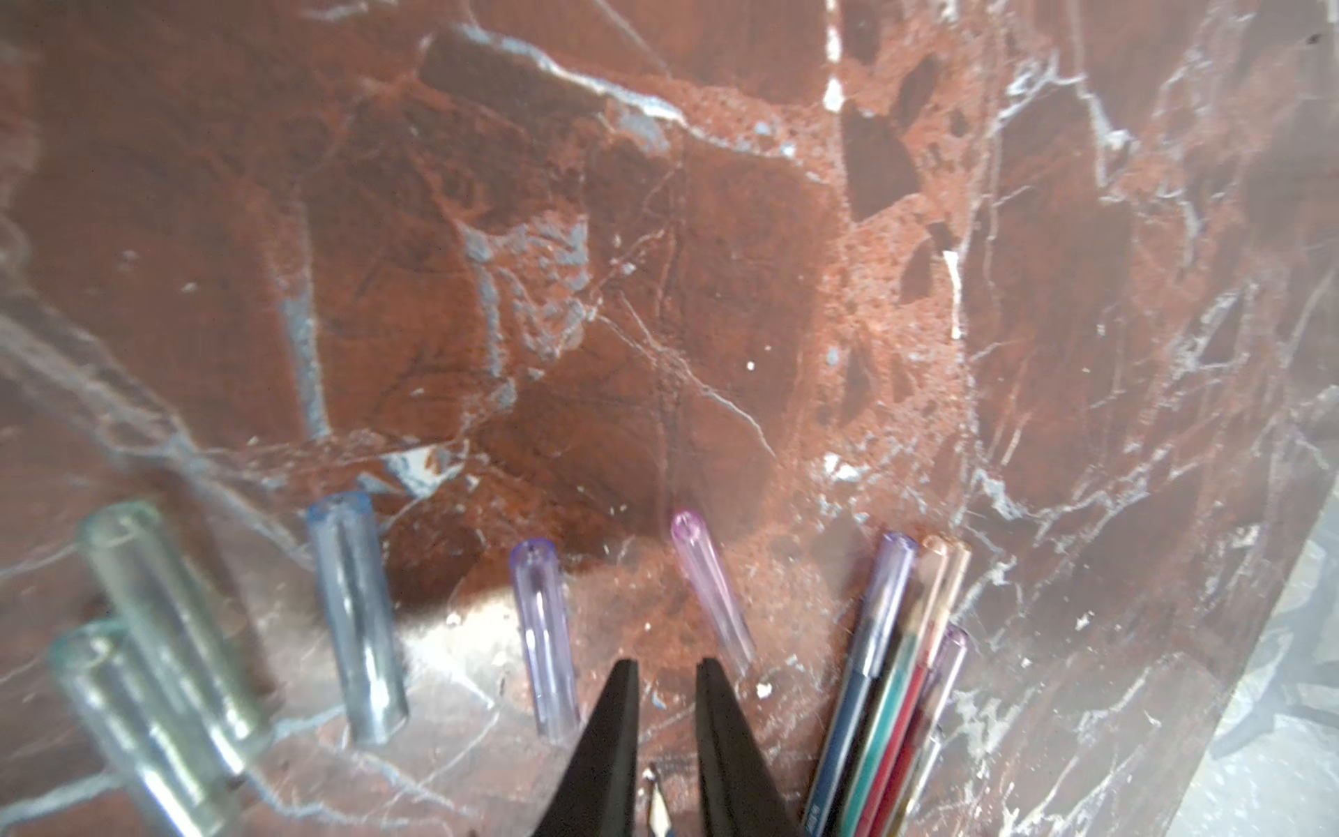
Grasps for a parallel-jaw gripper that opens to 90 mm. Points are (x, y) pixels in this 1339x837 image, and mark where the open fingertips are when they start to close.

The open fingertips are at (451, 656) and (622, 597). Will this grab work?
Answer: Yes

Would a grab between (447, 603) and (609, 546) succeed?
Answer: Yes

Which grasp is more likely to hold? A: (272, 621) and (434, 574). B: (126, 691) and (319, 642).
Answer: A

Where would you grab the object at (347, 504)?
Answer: [[250, 635], [457, 596]]

